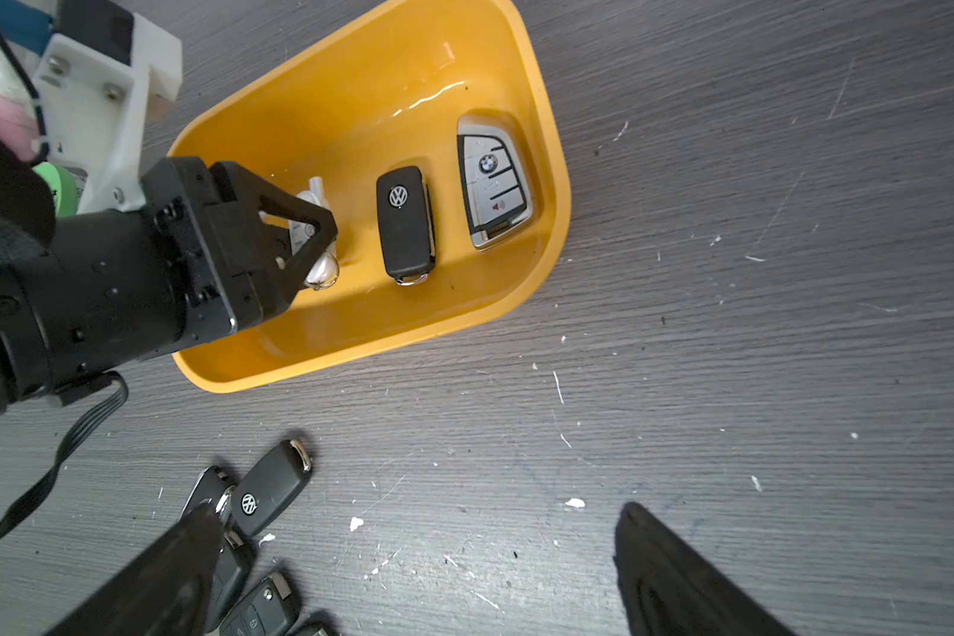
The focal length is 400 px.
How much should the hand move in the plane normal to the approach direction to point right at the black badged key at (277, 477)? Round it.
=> 4 in left and 5 in down
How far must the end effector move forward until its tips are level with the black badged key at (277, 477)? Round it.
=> about 5 in
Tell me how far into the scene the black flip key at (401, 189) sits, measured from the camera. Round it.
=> about 10 in
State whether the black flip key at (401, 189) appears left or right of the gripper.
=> left
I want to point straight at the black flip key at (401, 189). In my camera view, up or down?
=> up
